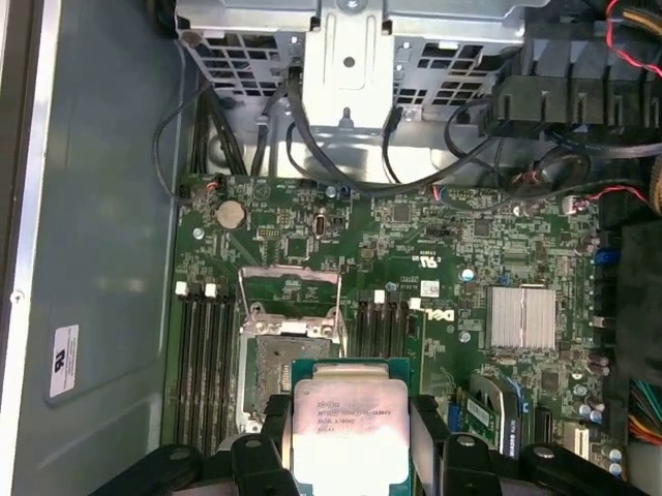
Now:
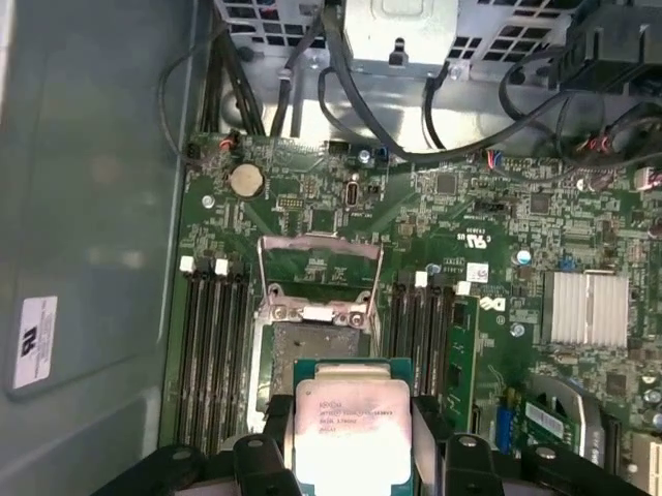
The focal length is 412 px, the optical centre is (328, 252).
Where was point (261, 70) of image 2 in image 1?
[242, 116]
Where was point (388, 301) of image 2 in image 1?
[354, 314]
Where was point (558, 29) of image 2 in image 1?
[487, 84]
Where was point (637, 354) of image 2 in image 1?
[567, 355]
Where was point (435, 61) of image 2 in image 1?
[374, 125]
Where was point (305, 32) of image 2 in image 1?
[277, 87]
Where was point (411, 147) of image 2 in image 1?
[373, 179]
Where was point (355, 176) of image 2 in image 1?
[322, 209]
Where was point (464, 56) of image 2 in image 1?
[416, 102]
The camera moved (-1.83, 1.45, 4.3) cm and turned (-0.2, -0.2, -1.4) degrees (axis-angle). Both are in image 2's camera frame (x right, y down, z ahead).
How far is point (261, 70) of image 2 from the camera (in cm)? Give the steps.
In image 1: (242, 116)
Lens distortion: small
Corrected for the turn = (242, 116) rotated by (0.2, 0.2, 1.4) degrees = (247, 112)
Disparity in y = 112 - 70 = 42 px
Pixels from centre = 112 - 252 = -140 px
Depth = (focal length * move down - pixels from centre * move ahead) / disparity = (412 * 1.45 - (-140) * 4.3) / 42 = (597.4 - (-602)) / 42 = 1199.4 / 42 = 28.6 cm
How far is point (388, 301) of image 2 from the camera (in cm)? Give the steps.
In image 1: (354, 314)
Lens distortion: small
Corrected for the turn = (354, 314) rotated by (0.2, 0.2, 1.4) degrees = (354, 313)
Disparity in x = 354 - 388 = -34 px
Pixels from centre = 354 - 328 = 26 px
Depth = (focal length * move right - pixels from centre * move ahead) / disparity = (412 * (-1.83) - 26 * 4.3) / (-34) = (-753.96 - 111.8) / (-34) = -865.76 / (-34) = 25.5 cm
